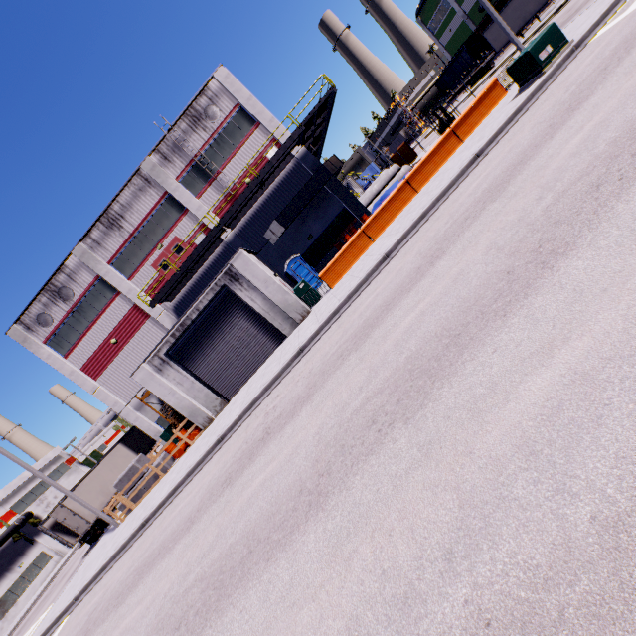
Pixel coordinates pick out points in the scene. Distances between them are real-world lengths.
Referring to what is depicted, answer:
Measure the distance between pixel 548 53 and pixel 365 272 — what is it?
35.0 ft

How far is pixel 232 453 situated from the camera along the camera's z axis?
1084 cm

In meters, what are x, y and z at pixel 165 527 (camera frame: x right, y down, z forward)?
(-5.31, 7.28, 11.06)

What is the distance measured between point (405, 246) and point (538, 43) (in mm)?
9212

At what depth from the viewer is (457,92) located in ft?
151

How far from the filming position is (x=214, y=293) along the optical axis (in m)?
16.6

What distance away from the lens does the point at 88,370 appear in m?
24.8

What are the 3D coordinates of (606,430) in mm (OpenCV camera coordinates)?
(2245, 877, 2473)

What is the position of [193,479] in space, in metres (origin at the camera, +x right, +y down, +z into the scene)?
(-5.02, 6.51, 12.81)

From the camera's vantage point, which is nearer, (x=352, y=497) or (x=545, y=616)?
(x=545, y=616)

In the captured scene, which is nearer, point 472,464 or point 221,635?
point 472,464

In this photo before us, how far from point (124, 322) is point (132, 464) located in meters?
11.1

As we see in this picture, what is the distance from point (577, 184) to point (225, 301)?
15051 mm

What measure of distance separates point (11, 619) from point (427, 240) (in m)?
51.1

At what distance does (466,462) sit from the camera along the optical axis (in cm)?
327

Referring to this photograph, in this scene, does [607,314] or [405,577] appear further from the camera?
[607,314]

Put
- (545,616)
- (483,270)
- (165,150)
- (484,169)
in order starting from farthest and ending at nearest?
(165,150)
(484,169)
(483,270)
(545,616)

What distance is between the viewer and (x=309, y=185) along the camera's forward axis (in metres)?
22.3

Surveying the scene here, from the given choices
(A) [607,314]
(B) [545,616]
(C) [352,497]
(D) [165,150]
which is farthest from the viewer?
(D) [165,150]

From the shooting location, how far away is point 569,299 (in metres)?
3.69

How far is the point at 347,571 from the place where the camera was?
351cm

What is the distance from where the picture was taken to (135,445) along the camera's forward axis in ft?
100

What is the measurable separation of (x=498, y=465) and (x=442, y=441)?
2.57 ft
